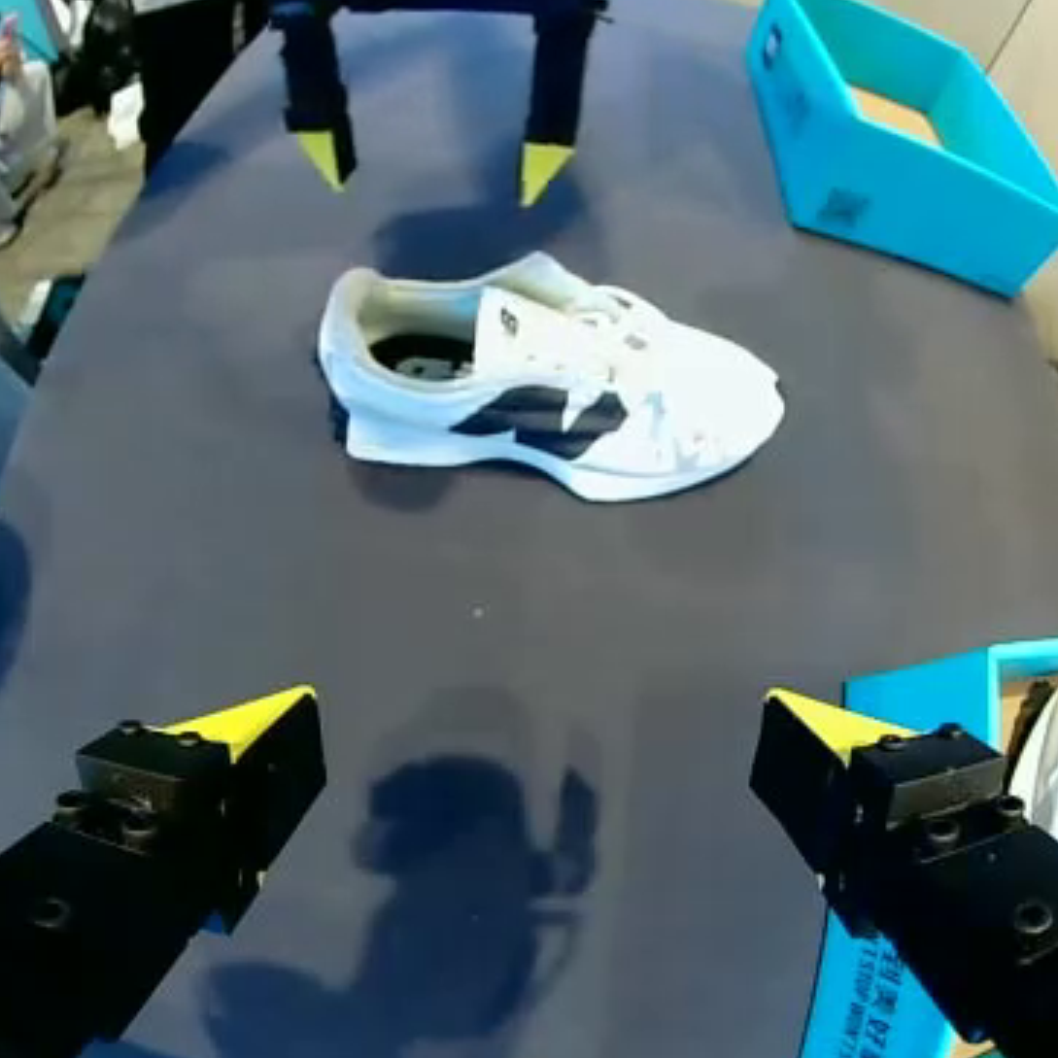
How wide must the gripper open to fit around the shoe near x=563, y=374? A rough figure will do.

12 cm

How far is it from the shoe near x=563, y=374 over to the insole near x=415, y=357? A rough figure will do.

11 cm

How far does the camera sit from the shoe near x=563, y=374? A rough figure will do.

32 cm

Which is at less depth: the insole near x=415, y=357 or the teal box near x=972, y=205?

The insole

